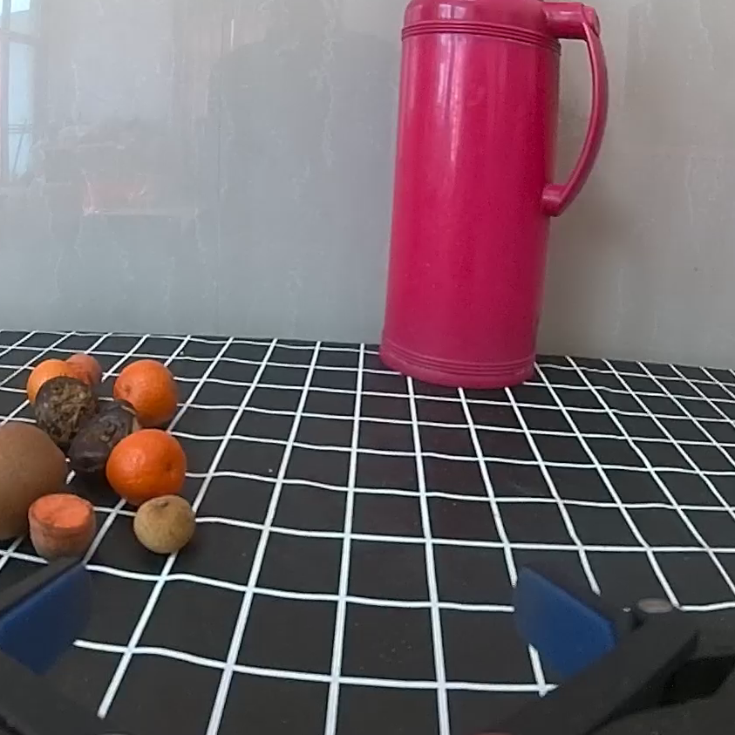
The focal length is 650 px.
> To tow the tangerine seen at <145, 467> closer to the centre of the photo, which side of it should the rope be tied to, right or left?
Right.
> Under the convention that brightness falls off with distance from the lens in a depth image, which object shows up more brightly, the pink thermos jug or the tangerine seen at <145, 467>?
The tangerine.
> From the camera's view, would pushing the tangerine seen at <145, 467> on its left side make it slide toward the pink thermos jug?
Yes.
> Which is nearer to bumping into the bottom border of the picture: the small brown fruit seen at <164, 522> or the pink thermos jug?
The small brown fruit.
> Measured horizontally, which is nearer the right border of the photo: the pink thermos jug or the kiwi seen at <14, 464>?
The pink thermos jug.
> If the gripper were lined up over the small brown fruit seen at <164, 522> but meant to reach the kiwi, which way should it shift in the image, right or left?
Left.
